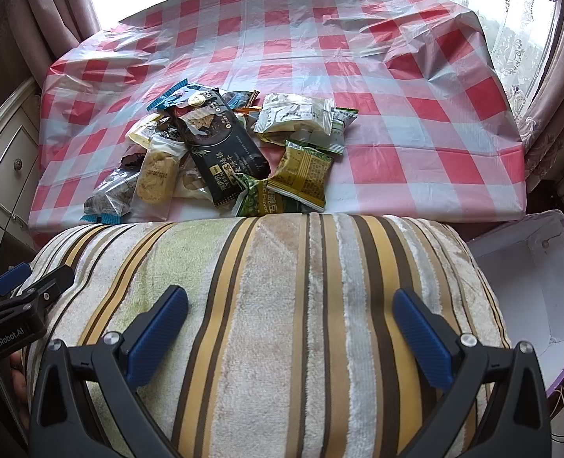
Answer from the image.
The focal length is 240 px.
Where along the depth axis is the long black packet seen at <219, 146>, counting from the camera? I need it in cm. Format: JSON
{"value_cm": 21.3}
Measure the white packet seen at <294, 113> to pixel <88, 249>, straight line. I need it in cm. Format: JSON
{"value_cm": 23.5}
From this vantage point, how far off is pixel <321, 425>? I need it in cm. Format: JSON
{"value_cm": 6.5}
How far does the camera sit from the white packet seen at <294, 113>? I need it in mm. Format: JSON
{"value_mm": 233}
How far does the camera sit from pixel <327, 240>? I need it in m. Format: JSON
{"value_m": 0.134}
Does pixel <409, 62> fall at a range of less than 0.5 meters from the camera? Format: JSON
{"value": true}
